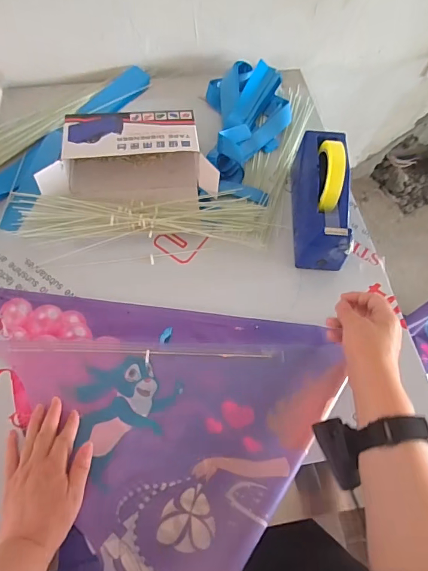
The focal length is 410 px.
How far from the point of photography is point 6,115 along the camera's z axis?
0.72m

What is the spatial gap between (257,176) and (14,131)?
43.2 cm

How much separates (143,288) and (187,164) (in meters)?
0.24

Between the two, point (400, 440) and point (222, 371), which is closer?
point (400, 440)

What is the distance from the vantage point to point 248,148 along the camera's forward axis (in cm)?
71.2

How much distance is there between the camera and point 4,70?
0.73m

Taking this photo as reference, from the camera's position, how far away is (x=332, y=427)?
444mm

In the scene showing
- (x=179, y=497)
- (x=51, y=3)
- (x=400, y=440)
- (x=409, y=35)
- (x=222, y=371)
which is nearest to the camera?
(x=400, y=440)

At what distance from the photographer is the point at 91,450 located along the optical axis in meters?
0.48

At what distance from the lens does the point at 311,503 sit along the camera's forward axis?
1.876ft

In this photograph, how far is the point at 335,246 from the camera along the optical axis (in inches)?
23.08

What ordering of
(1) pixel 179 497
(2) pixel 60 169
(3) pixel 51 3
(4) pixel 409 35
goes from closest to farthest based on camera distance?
(1) pixel 179 497 → (2) pixel 60 169 → (3) pixel 51 3 → (4) pixel 409 35

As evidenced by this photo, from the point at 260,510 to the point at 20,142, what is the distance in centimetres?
67.4

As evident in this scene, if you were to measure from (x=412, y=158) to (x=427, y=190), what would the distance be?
6.66 inches

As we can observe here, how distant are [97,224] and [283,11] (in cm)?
54.7

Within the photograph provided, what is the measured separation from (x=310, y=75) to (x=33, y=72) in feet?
1.86

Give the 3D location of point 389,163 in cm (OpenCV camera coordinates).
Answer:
(54.9, -38.5, 128.8)

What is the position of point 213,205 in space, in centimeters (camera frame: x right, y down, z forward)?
(-0.1, -13.0, 65.8)

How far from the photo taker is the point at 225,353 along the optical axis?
0.57 meters

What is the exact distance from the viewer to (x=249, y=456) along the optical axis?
1.663 feet

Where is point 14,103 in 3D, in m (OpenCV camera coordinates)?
(-0.367, -0.335, 0.734)

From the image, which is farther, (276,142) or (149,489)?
(276,142)
